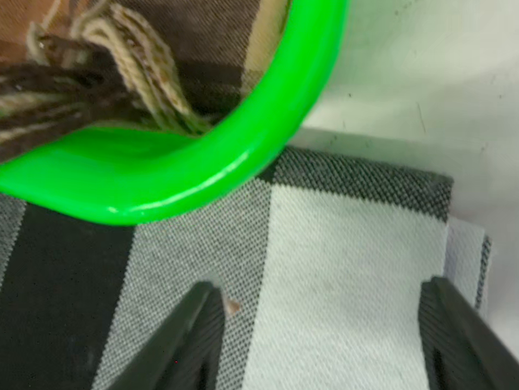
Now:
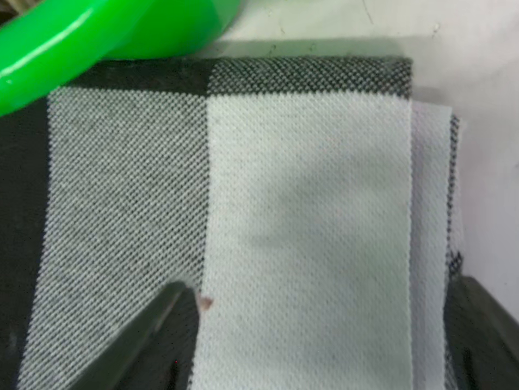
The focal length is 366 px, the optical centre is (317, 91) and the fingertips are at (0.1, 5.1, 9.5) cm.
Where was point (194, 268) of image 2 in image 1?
[245, 330]
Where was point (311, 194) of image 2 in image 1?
[352, 287]
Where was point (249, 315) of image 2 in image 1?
[287, 383]
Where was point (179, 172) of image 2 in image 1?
[241, 243]
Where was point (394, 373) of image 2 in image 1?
out of view
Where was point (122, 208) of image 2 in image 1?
[191, 264]
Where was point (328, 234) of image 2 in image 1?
[362, 325]
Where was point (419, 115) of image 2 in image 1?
[455, 233]
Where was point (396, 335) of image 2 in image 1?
out of view
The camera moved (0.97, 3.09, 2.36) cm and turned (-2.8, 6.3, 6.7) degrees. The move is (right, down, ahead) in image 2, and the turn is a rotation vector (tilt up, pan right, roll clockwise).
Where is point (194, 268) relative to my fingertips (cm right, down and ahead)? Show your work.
In image 1: (245, 330)
Lens distortion: small, but non-square pixels can throw off triangulation
Estimated depth ≈ 13.4 cm
Right of the camera ≈ -4.5 cm
Down from the camera ≈ 6.0 cm
From the fingertips = (right, down, depth) − fingertips = (-4.5, 6.0, 13.4) − (0.1, 5.1, 9.5) = (-4.6, 0.9, 3.9) cm
Between the fingers? no
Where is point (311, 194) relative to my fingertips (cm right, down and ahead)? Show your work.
In image 1: (352, 287)
Lens distortion: small, but non-square pixels can throw off triangulation
Estimated depth ≈ 12.8 cm
Right of the camera ≈ -0.2 cm
Down from the camera ≈ 3.3 cm
From the fingertips = (right, down, depth) − fingertips = (-0.2, 3.3, 12.8) − (0.1, 5.1, 9.5) = (-0.3, -1.8, 3.3) cm
Between the fingers? no
